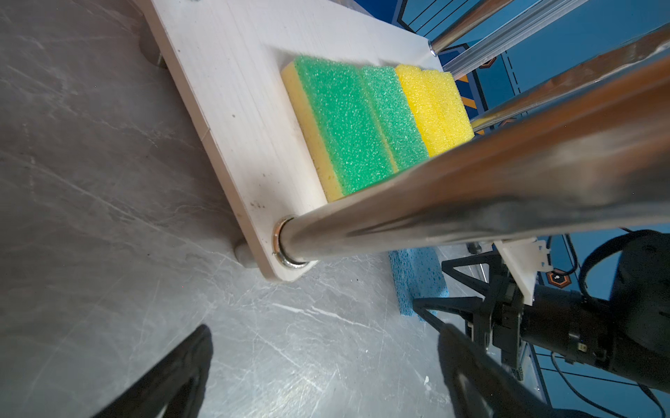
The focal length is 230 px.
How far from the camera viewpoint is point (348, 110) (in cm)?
18.2

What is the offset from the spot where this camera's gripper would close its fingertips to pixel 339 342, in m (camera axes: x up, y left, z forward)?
(-0.076, -0.014, 0.136)

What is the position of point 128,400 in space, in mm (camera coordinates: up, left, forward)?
(-46, 50, 59)

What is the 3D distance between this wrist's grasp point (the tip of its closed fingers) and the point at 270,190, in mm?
83

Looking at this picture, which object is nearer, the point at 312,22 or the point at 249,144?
the point at 249,144

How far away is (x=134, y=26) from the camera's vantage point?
0.569 ft

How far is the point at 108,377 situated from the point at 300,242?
12.3 centimetres

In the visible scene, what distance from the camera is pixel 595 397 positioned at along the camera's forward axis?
57.1cm

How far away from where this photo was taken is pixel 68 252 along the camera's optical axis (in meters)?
0.13

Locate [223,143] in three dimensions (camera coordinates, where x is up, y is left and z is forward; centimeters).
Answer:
(3.2, 5.6, 12.9)

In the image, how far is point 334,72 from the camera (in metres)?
0.18

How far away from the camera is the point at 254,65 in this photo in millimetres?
155

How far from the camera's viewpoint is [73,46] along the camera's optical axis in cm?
14.7

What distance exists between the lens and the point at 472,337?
0.757ft

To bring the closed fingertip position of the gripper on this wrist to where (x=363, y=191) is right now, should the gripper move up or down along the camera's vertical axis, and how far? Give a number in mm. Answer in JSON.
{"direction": "up", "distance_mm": 56}

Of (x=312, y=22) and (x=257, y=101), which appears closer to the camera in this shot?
(x=257, y=101)

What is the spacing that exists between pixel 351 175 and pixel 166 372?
133 millimetres

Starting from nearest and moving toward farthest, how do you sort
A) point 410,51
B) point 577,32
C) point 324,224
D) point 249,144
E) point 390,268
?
point 324,224 → point 249,144 → point 390,268 → point 410,51 → point 577,32

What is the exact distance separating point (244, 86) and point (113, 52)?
3.93 inches

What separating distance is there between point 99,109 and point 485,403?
0.24m

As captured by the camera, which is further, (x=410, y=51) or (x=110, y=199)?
(x=410, y=51)

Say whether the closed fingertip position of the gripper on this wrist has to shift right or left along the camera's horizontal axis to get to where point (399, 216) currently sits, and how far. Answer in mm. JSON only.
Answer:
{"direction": "right", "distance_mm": 27}

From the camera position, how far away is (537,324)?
228 millimetres

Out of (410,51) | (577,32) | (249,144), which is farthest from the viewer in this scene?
(577,32)

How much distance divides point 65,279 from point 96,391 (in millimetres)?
57

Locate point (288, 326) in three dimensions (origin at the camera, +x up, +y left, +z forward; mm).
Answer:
(-96, 32, 199)

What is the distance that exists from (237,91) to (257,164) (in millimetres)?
44
